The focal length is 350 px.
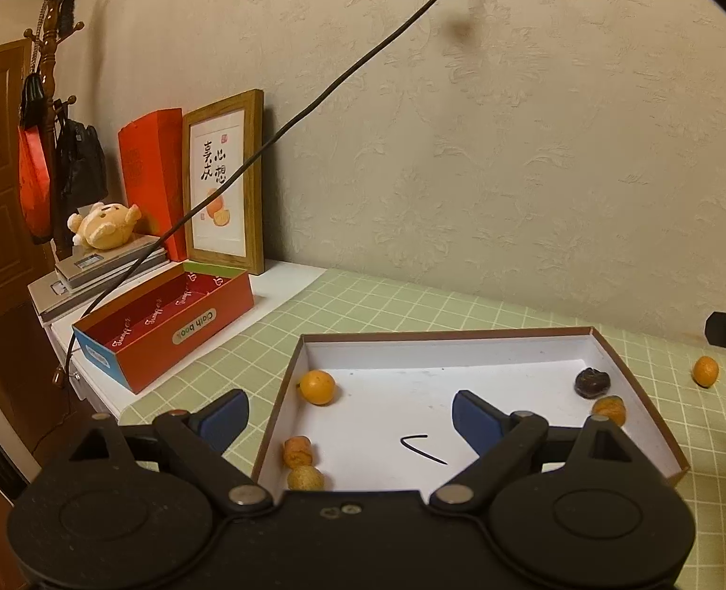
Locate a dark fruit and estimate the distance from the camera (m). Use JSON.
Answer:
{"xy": [592, 383], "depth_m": 0.291}

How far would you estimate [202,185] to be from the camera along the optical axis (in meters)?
0.669

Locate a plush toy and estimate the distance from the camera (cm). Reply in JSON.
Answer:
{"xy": [104, 222], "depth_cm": 65.7}

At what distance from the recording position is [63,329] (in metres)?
0.483

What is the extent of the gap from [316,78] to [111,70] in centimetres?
95.3

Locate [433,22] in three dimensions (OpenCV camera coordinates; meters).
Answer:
(0.103, -0.393, 0.386)

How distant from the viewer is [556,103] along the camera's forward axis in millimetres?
360

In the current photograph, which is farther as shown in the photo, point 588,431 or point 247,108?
point 247,108

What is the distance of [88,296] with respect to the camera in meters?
0.584

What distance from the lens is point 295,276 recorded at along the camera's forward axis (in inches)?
24.23

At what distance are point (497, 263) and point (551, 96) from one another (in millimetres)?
260

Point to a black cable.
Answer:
(287, 127)

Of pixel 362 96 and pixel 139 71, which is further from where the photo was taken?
pixel 139 71

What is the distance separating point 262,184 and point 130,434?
656mm

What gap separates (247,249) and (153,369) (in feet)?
1.074

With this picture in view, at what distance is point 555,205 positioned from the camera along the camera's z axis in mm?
420

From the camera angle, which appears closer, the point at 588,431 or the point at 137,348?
the point at 588,431

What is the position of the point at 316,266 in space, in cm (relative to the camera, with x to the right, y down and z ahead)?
(-9.1, -5.6, 67.6)

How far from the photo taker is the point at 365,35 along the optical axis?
0.440 meters

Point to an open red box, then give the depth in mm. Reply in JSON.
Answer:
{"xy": [172, 321], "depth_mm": 383}

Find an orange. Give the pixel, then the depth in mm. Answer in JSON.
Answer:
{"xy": [317, 387], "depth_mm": 315}

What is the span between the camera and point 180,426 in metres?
0.082
